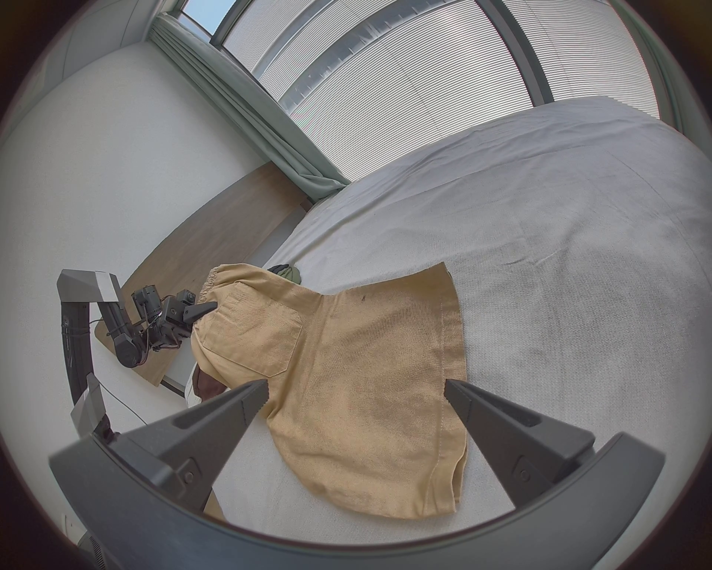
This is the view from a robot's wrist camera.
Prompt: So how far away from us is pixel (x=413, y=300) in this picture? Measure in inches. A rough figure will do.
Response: It's roughly 9 in from the lens.

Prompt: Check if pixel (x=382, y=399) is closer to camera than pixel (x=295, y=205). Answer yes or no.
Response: Yes.

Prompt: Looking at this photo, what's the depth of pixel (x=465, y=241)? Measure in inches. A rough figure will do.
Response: Estimated at 10 in.

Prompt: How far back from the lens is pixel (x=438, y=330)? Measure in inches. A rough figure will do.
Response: It's about 7 in away.

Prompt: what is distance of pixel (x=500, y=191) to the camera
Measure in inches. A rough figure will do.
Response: Its depth is about 10 in.

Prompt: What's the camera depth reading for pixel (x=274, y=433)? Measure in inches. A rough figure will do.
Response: Roughly 8 in.

